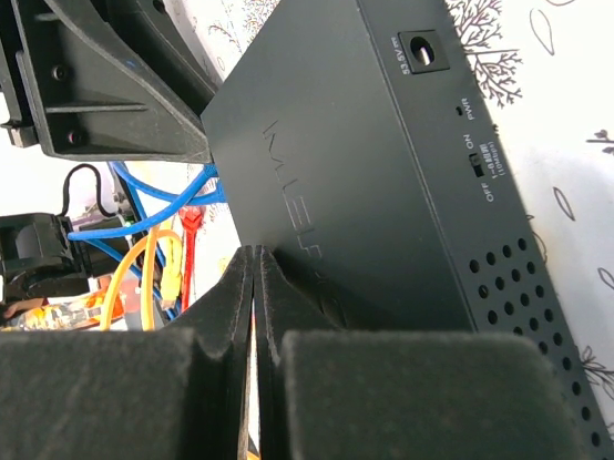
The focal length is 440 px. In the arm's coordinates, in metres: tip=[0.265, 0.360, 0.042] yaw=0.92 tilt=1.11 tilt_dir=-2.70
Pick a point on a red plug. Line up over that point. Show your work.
Red plug: at (191, 215)
Going straight down, the gripper lands at: (325, 233)
Offset right in the image ~ -0.140 m
Offset up in the image ~ -0.055 m, ignoring height (the point only appears above the landing spot because of the viewpoint)
Image right, in the arm's axes = (cos(yaw), sin(yaw)) = (cos(0.92), sin(0.92)) = (0.606, 0.796)
Image up, in the arm's axes = (-sin(yaw), cos(yaw)) = (-0.796, 0.606)
Move = offset right * image right + offset up * image up = -0.140 * (0.606, 0.796) + (-0.055) * (-0.796, 0.606) = (-0.041, -0.145) m
Target = tip + move = (0.265, 0.360) + (-0.041, -0.145) = (0.224, 0.215) m
Distance to move = sqrt((-0.041)**2 + (-0.145)**2) = 0.151 m
Lined up already (within 0.02 m)? 0.151 >= 0.02, so no
